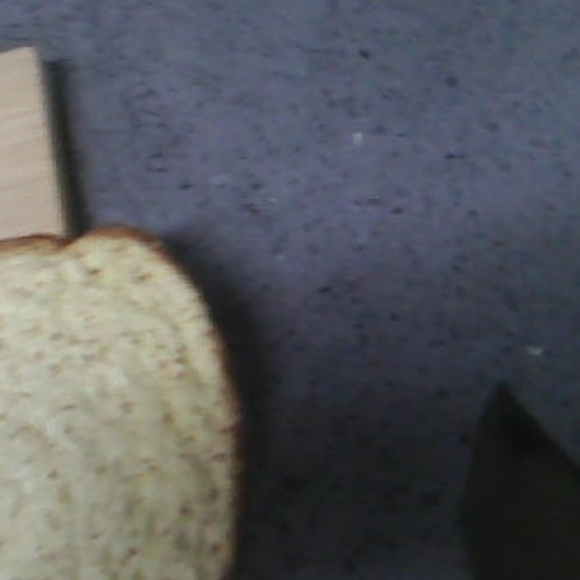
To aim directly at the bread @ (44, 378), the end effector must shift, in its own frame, down.
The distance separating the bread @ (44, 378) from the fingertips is 10.1 centimetres.
